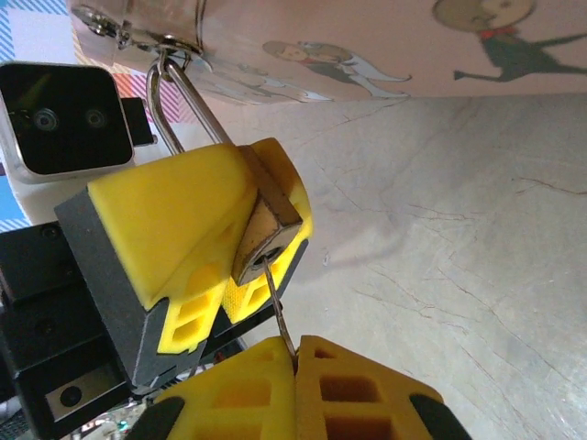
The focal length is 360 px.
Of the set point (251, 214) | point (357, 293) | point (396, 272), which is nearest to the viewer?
point (251, 214)

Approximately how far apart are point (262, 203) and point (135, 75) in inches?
28.06

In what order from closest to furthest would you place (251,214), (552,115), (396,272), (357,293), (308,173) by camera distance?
(251,214)
(552,115)
(396,272)
(357,293)
(308,173)

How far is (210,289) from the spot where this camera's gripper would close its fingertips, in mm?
28

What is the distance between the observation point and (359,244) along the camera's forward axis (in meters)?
0.207

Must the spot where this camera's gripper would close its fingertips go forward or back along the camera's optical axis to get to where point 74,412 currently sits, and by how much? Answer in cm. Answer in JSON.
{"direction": "forward", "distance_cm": 1.9}

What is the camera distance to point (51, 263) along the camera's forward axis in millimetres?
118

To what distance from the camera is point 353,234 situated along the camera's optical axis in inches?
8.33

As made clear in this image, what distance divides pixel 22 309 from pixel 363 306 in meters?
0.162

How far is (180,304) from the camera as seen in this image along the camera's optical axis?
8.8 cm

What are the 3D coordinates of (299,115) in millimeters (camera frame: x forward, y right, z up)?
(255, 7, 74)

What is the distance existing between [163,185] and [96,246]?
0.085 feet

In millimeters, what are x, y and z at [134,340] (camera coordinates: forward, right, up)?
(89, -39, -30)

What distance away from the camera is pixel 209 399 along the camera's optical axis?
6.4cm

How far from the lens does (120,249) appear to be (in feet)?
0.264

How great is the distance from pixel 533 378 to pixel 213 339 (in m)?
0.114

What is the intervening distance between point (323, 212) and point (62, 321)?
16.1 cm

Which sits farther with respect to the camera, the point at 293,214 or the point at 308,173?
the point at 308,173

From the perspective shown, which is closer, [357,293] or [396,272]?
[396,272]

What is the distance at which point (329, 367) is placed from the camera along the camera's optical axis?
73 millimetres

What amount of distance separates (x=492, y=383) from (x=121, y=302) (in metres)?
0.137

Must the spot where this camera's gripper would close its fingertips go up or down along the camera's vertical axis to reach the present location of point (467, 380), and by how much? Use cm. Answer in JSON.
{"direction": "down", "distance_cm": 3.2}

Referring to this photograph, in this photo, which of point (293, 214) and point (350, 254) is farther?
point (350, 254)

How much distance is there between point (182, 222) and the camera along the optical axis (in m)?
0.079

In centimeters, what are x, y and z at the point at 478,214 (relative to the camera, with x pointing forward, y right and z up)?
(13.7, 7.2, 0.2)

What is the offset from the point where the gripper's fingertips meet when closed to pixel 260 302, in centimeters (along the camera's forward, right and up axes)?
(3.2, -1.2, 0.7)

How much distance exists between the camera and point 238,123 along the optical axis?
0.369m
